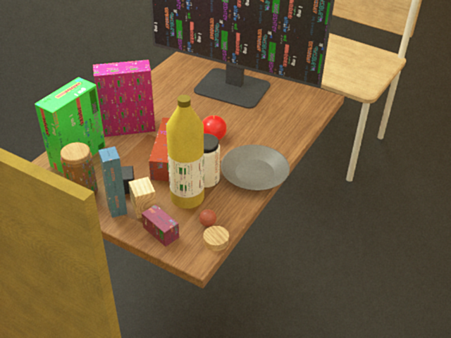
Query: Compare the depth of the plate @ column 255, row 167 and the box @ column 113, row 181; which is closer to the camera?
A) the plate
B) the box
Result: B
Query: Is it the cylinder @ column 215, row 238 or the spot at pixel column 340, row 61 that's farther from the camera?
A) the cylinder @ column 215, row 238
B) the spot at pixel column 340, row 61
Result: B
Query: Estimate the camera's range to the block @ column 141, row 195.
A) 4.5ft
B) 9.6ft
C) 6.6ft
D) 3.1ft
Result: A
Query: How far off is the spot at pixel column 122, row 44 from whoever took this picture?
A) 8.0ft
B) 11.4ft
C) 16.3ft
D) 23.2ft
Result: B
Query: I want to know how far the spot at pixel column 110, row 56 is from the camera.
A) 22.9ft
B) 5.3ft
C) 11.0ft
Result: C
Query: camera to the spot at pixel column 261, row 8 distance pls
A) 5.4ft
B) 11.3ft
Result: A
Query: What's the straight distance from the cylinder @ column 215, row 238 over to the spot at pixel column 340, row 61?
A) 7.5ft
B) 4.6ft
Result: B
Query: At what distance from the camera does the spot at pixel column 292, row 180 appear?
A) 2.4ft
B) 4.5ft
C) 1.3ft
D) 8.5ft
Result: D
